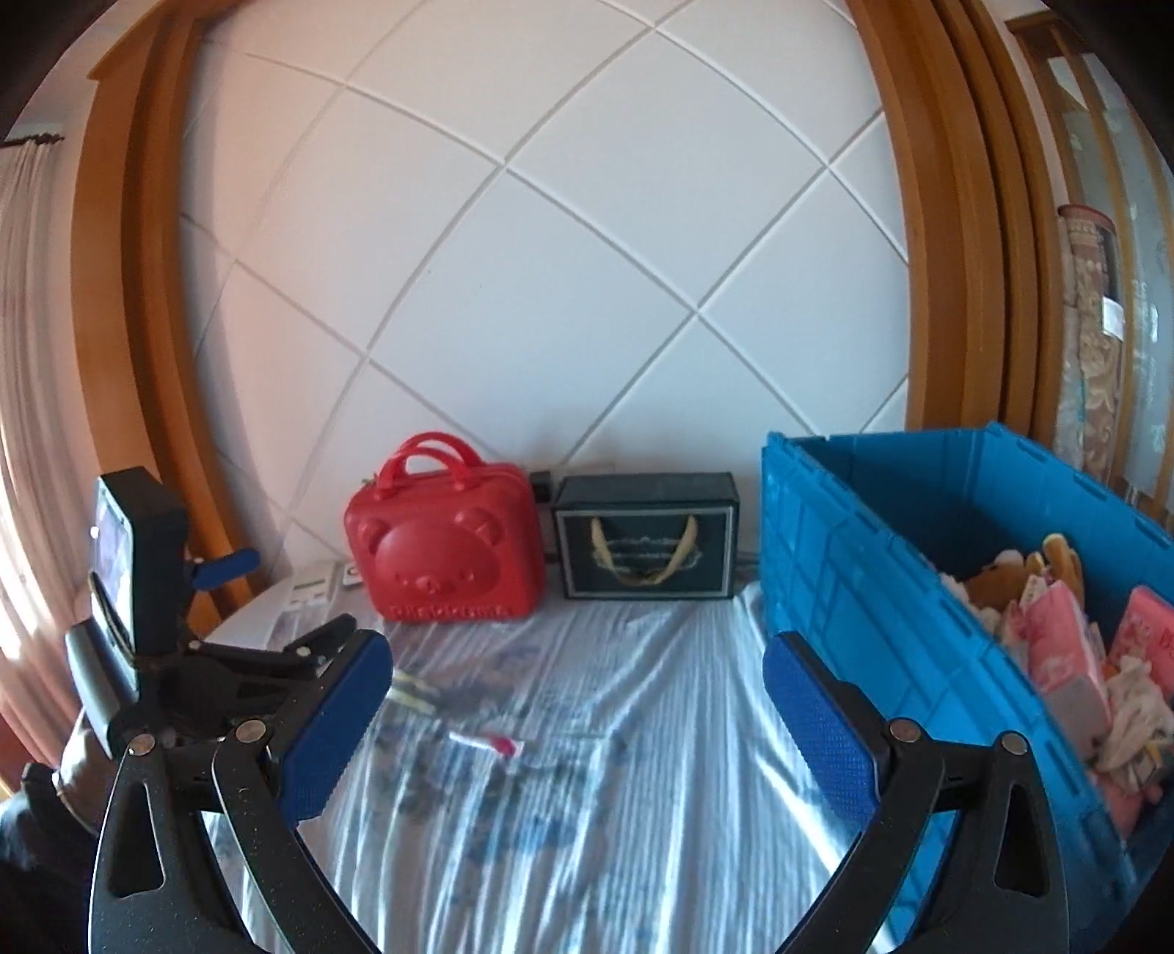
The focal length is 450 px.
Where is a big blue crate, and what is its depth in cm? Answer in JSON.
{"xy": [918, 588], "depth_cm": 21.5}
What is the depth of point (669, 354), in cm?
73.5
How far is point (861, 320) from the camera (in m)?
0.69
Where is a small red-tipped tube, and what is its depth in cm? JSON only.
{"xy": [489, 743], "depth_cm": 47.9}
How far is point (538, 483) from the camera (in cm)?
76.3
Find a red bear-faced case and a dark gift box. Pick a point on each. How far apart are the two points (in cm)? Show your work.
Red bear-faced case: pixel (446, 547), depth: about 61.0 cm
Dark gift box: pixel (646, 540), depth: about 65.5 cm
Difference in the image plane: about 28.3 cm
Depth difference = 65.5 - 61.0 = 4.5 cm
Distance = sqrt(difference in the image plane^2 + depth difference^2) = sqrt(28.3^2 + 4.5^2) = 28.7 cm
